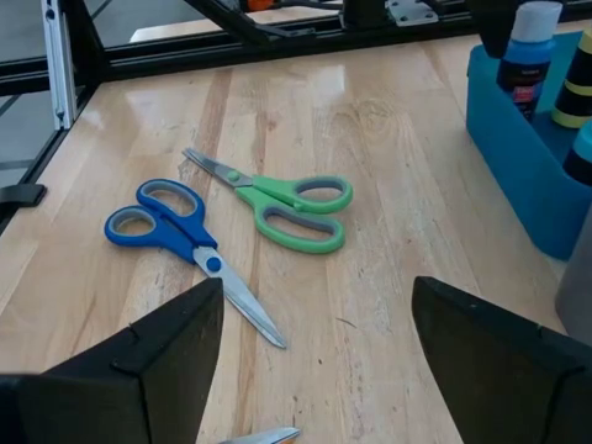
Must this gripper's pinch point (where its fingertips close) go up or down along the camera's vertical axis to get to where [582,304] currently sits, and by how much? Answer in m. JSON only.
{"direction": "down", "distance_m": 0.022}

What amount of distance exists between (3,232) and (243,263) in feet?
0.747

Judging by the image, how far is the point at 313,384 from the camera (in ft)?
0.730

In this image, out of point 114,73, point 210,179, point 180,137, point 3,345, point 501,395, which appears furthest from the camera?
point 114,73

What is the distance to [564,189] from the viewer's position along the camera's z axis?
0.224 meters

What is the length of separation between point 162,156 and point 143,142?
1.57 inches

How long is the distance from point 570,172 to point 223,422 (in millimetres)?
245

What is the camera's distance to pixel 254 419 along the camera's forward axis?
8.33 inches

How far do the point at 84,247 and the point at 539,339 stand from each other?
325mm

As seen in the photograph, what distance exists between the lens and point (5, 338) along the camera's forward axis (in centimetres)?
26.2

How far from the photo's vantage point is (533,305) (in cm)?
24.2

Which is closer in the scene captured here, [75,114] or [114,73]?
[75,114]

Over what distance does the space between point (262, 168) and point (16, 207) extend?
0.233 m

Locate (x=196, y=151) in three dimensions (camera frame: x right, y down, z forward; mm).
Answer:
(-99, -70, 393)

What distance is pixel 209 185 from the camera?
0.353 metres

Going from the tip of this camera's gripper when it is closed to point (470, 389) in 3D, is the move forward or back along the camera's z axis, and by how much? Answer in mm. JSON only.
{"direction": "back", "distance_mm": 28}

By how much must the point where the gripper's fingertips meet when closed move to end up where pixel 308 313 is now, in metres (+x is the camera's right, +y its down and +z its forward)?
(0.002, 0.039, 0.144)

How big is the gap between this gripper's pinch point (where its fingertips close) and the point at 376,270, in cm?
17.0

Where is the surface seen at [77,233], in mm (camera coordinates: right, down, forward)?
(-185, 10, 328)

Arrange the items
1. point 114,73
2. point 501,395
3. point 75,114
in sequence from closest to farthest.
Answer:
point 501,395
point 75,114
point 114,73

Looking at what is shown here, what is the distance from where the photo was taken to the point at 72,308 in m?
0.274

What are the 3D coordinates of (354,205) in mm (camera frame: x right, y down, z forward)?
(45, -13, 316)

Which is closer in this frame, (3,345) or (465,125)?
(3,345)

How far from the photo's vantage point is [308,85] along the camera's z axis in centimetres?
46.0

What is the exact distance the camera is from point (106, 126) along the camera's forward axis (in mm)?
447

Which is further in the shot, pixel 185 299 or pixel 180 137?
pixel 180 137

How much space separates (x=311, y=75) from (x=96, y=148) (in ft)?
0.842
